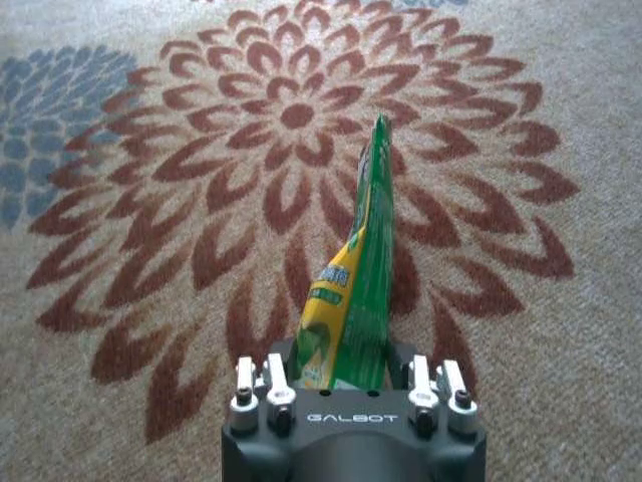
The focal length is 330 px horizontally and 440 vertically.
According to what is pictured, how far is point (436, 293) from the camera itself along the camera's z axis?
250 mm

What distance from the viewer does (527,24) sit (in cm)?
45.4

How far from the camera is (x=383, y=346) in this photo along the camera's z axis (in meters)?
0.193

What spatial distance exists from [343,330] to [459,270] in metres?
0.124

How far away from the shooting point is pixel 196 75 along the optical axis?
0.460 meters

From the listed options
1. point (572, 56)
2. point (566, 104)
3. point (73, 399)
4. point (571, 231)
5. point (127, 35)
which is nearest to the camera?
point (73, 399)

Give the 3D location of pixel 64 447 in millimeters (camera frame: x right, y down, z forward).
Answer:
(-171, 100, 213)

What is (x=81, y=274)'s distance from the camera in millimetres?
289

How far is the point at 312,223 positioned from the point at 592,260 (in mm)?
224

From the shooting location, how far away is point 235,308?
10.15 inches

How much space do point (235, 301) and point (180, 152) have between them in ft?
0.596

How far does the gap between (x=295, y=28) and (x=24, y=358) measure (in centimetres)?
45.3

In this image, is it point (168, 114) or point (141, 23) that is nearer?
point (168, 114)

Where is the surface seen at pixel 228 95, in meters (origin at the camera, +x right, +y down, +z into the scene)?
(-0.126, -0.145, 0.425)

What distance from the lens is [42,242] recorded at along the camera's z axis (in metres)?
0.314

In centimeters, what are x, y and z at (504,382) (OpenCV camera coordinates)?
(11.6, 6.7, 21.0)

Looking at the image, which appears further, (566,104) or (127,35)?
(127,35)

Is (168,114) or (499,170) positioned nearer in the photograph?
(499,170)

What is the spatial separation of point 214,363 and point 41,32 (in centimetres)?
67.0

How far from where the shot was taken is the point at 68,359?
0.808 feet

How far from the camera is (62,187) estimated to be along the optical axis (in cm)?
35.6

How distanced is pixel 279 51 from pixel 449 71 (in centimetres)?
23.8

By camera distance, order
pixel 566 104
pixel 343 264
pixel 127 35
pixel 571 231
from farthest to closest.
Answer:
pixel 127 35 > pixel 566 104 > pixel 571 231 > pixel 343 264
